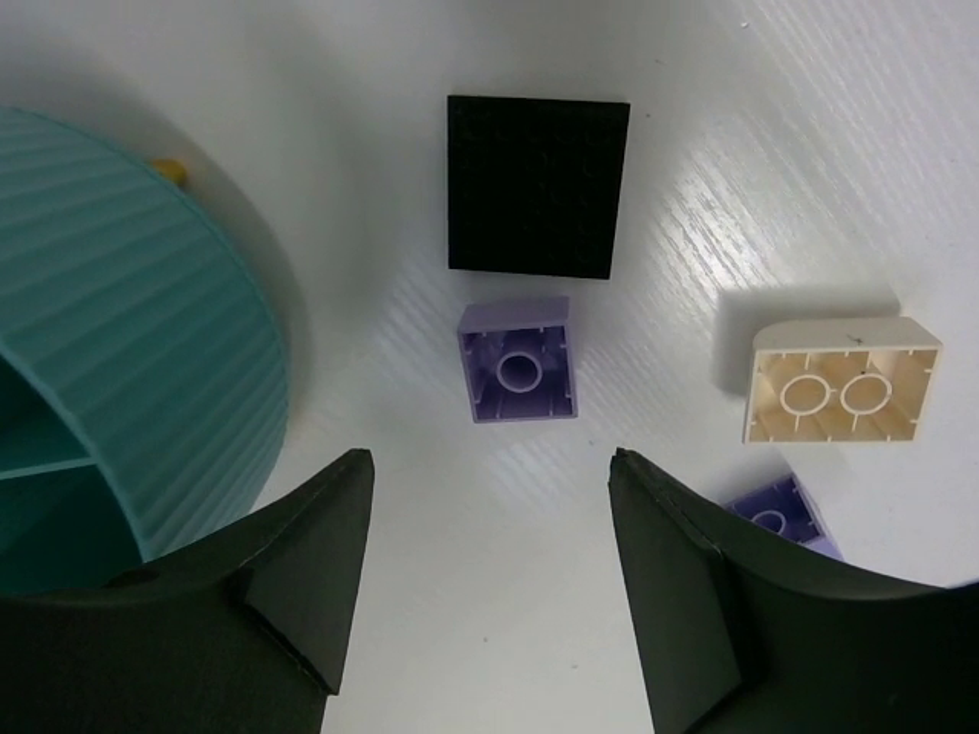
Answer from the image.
If a person described the tan brick at x=842, y=379 as being to the left of the black tile at x=539, y=185 here, did they make an error?
Answer:
yes
Suppose the black tile at x=539, y=185 got nudged directly away from the tan brick at x=842, y=379. Would it move to the right or left in the image?
Answer:
left
